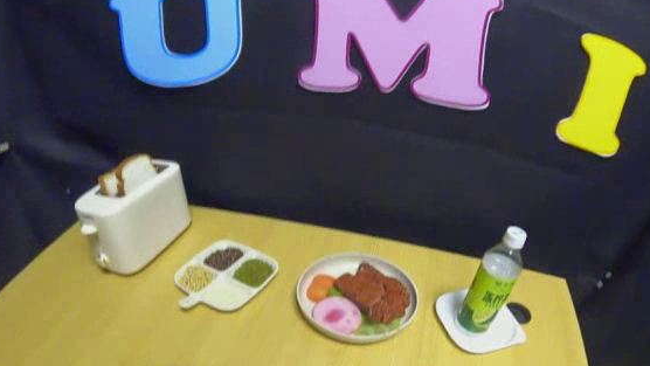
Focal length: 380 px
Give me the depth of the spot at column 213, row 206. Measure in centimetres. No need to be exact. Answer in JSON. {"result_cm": 95}
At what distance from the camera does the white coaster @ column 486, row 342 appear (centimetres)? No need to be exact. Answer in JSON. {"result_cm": 51}
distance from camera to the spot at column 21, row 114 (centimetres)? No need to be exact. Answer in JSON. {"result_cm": 91}
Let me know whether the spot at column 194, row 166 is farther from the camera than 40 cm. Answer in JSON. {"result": true}
